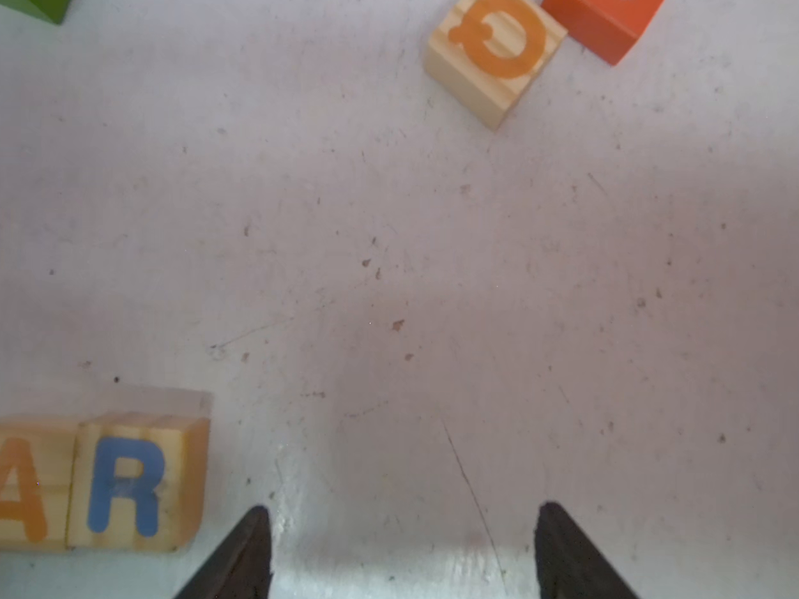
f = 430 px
- Tool tip up/down in camera frame to the block at column 495, row 41: up
- the block at column 495, row 41 z distance from camera: 125 millimeters
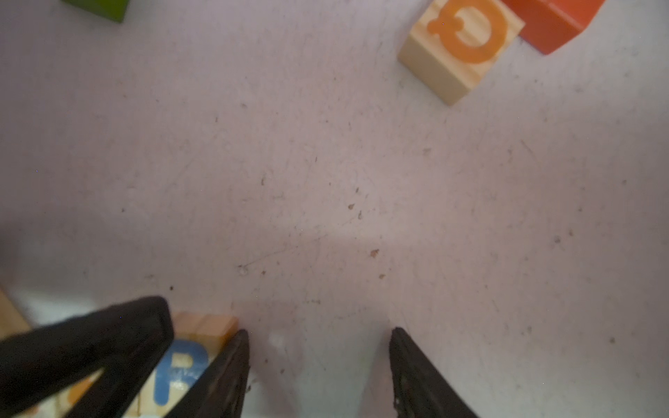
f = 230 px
- Tool tip up/down in camera frame to the block at column 463, row 32: up
- the block at column 463, row 32 z distance from camera: 84 millimeters
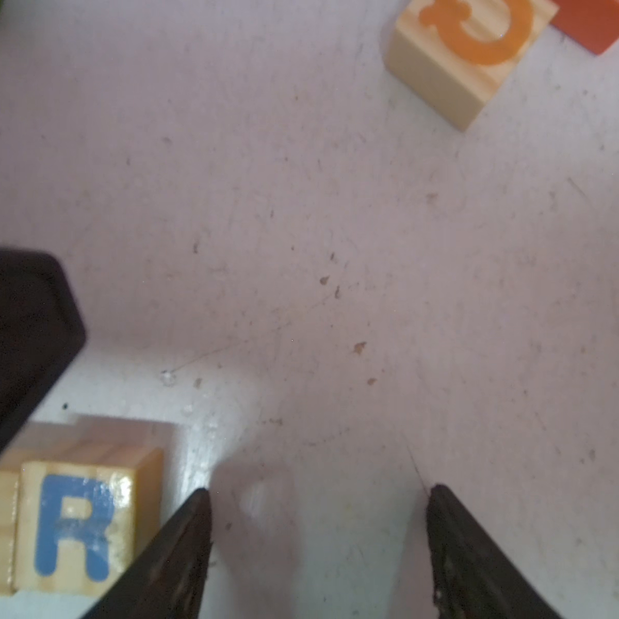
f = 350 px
- the block at column 91, row 491 z distance from camera: 89 millimeters
